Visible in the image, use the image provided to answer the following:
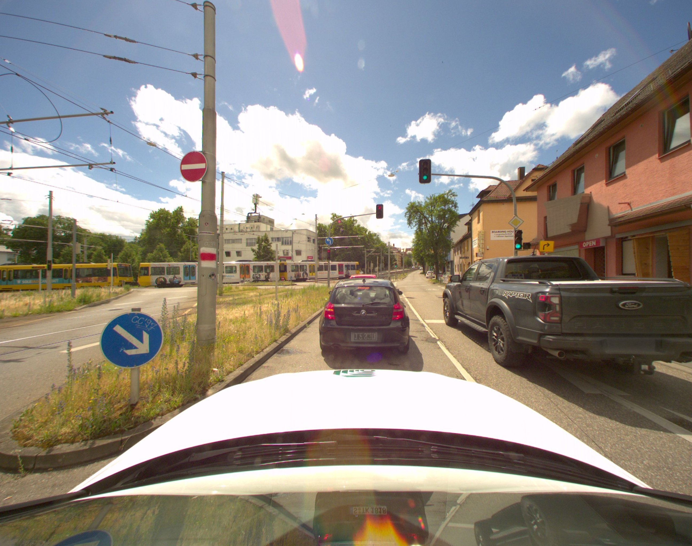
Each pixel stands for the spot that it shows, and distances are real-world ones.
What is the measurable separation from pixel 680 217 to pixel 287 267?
40583 mm

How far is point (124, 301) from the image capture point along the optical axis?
15.3 metres

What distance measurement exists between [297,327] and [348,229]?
6964cm

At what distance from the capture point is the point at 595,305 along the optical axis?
9.16 ft

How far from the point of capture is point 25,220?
6158 cm

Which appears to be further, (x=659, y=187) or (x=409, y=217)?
(x=409, y=217)

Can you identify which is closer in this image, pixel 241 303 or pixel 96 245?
pixel 241 303

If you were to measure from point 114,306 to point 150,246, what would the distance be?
6977 centimetres

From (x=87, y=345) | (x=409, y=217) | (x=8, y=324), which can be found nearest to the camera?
(x=87, y=345)

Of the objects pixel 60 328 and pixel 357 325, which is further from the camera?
pixel 60 328

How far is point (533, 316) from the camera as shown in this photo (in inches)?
132

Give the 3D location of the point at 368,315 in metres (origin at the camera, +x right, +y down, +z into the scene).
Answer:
(0.31, 0.75, 4.46)

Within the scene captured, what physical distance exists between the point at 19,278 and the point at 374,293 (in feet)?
165

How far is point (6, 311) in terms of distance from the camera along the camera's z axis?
9.56 m

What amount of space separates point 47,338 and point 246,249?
7138 centimetres

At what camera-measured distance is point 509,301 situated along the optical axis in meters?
3.80

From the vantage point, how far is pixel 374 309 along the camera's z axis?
14.6ft

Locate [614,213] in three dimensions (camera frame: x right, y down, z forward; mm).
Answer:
(9666, -2091, 9487)

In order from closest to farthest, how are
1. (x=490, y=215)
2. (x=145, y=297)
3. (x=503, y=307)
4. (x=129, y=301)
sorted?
1. (x=503, y=307)
2. (x=129, y=301)
3. (x=145, y=297)
4. (x=490, y=215)

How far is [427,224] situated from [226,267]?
30.9 m

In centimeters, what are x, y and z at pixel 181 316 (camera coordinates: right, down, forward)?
(-624, 164, 952)

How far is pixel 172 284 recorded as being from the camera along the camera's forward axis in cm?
3536

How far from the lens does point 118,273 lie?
33019 millimetres
